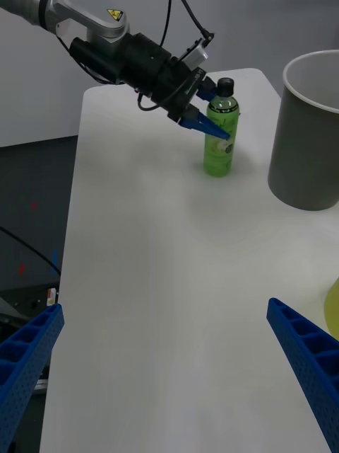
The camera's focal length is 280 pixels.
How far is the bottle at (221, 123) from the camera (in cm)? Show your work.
Physical size ≈ 18.9 cm
Edge pixels: (218, 176), (225, 78)
Size in the image = √((225 - 218)² + (176 - 78)²) = 98 px
Depth = focal length · physical size / size in the image = 280 · 18.9 / 98 = 54.0 cm
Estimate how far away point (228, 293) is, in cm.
44.2
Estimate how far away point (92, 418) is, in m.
0.344
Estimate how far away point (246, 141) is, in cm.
67.0
